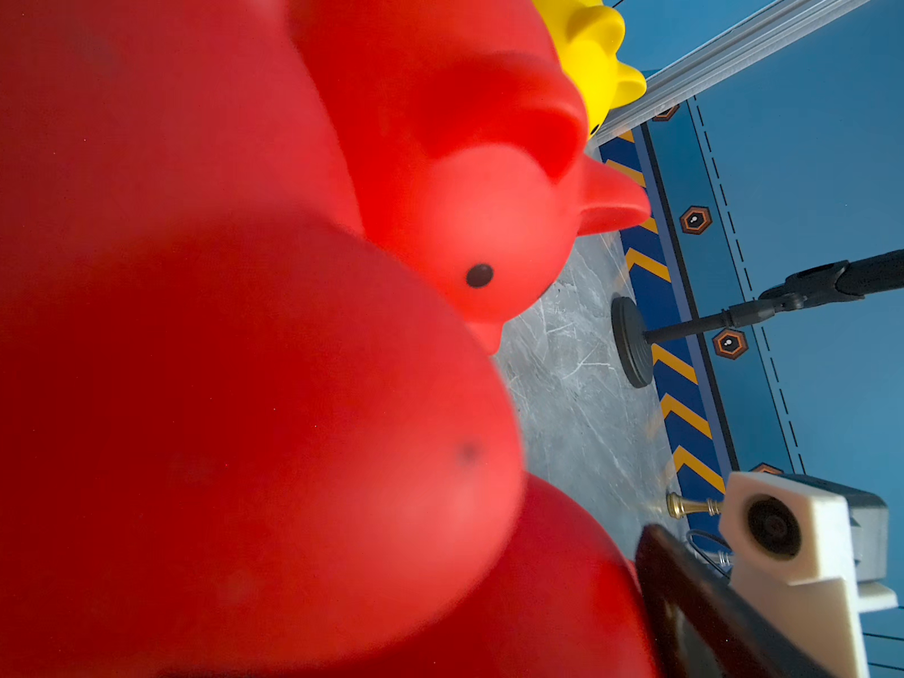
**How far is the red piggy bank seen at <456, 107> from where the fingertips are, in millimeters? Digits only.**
95

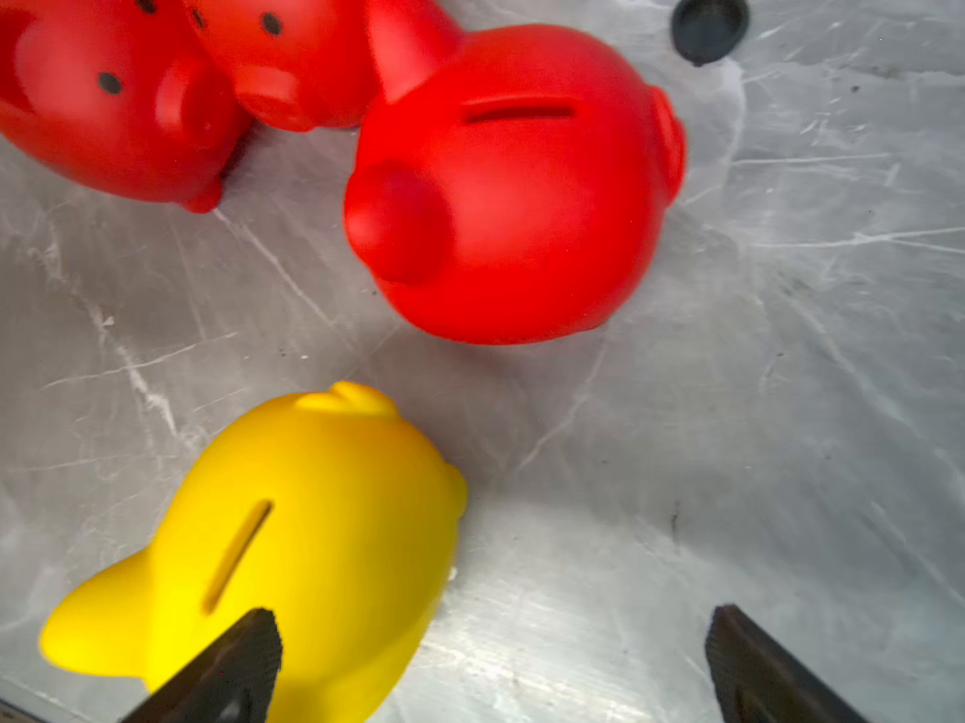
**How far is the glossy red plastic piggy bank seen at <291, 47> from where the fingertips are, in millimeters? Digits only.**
212

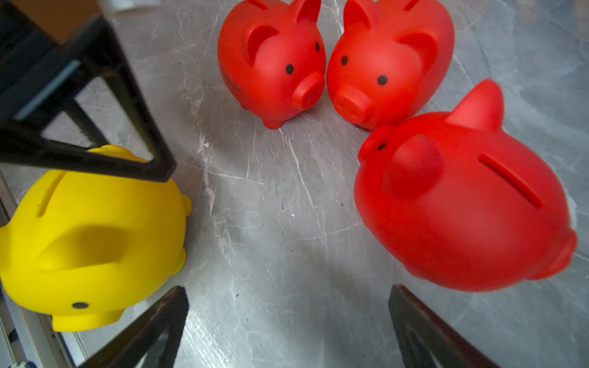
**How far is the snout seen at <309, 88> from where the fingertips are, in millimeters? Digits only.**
164

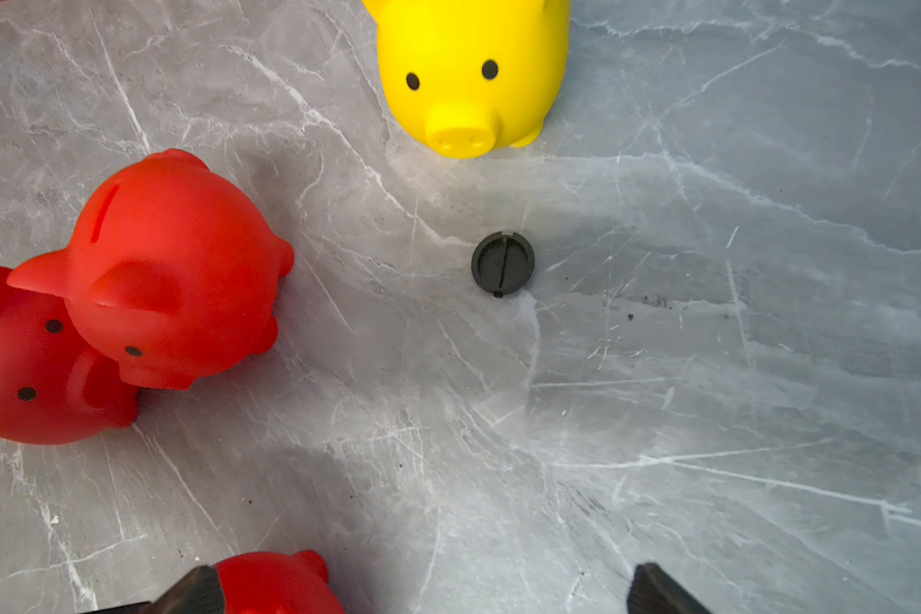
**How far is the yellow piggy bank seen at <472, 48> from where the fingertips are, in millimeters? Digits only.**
196

